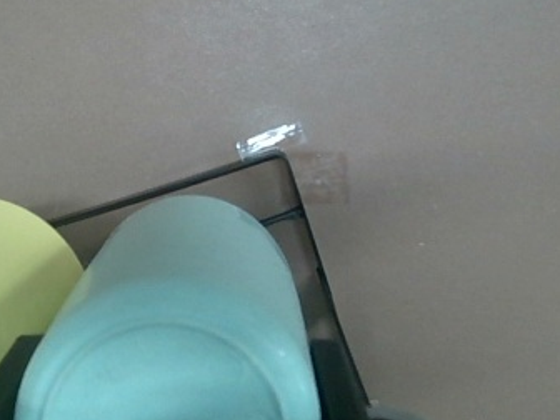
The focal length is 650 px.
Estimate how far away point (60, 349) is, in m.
0.125
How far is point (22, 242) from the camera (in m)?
0.207
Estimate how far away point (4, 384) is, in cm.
13.1
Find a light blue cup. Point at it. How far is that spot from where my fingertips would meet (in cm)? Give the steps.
Where the fingertips would meet: at (183, 369), depth: about 16.4 cm
Light blue cup: at (167, 415), depth: about 12.4 cm
Ahead = object depth - fingertip depth = 12.4 - 16.4 = -4.0 cm
Right of the fingertips: about 0.0 cm
Down from the fingertips: about -0.6 cm
Total distance = sqrt(ahead^2 + right^2 + down^2) = sqrt((-4.0)^2 + 0.0^2 + (-0.6)^2) = 4.0 cm
